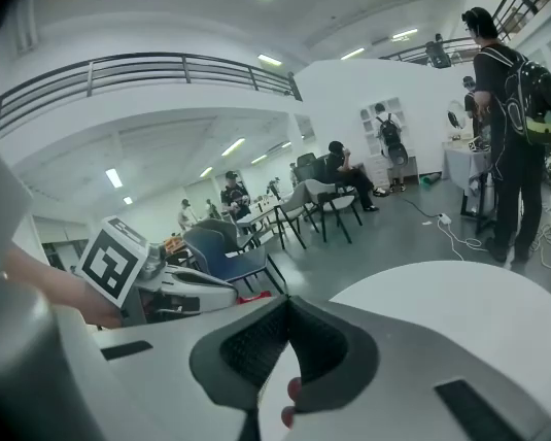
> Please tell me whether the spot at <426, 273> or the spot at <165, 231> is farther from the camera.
spot at <165, 231>
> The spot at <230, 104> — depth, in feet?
7.7
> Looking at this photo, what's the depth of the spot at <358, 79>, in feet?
8.6
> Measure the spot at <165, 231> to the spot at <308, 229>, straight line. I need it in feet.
18.8
